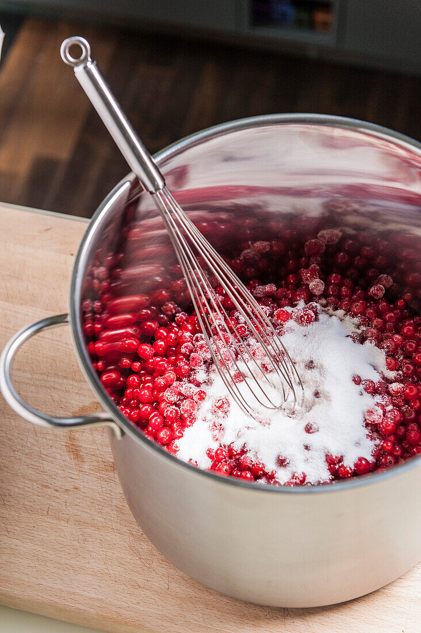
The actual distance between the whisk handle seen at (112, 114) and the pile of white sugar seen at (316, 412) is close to twenty-three centimetres.
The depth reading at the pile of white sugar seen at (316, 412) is sixty-four centimetres.
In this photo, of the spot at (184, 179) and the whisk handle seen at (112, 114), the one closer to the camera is the whisk handle seen at (112, 114).
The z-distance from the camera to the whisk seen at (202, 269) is sixty-eight centimetres.
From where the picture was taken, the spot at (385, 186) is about sixty-five centimetres away.
